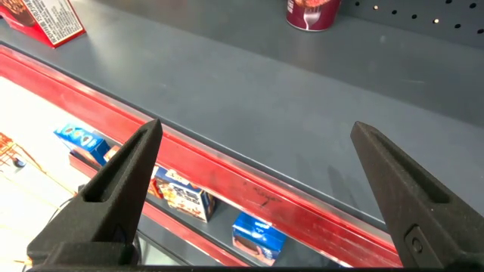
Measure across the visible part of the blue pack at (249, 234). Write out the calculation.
True size ≈ 9.0 cm
Opposite edges: (233, 225), (280, 251)
Apparent size = sqrt((280 - 233)^2 + (251 - 225)^2) = 54 px
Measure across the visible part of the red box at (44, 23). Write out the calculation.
True size ≈ 9.7 cm
Opposite edges: (8, 23), (81, 23)
Apparent size = 81 - 8 = 73 px
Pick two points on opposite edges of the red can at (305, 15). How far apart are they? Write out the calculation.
True size ≈ 6.1 cm
Opposite edges: (286, 15), (335, 15)
Apparent size = 335 - 286 = 49 px
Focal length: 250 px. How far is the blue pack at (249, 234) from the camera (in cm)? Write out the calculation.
Depth = focal length * true size / apparent size = 250 * 9.0 / 54 = 41.7 cm
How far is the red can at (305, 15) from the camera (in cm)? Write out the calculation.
Depth = focal length * true size / apparent size = 250 * 6.1 / 49 = 31.1 cm
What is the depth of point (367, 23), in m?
0.326
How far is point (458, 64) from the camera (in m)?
0.267
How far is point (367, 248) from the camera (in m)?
0.168
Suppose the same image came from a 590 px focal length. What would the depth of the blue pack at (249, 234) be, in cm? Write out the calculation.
Depth = focal length * true size / apparent size = 590 * 9.0 / 54 = 98.3 cm
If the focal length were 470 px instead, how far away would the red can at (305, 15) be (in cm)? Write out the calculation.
Depth = focal length * true size / apparent size = 470 * 6.1 / 49 = 58.5 cm
